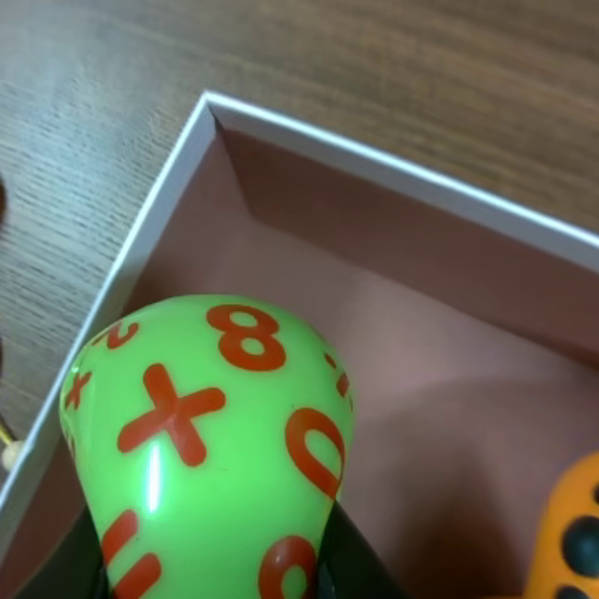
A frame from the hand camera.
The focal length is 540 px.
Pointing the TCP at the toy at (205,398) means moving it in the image up.
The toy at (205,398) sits 7.3 cm from the camera.
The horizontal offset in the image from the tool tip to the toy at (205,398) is 0.2 cm to the left.
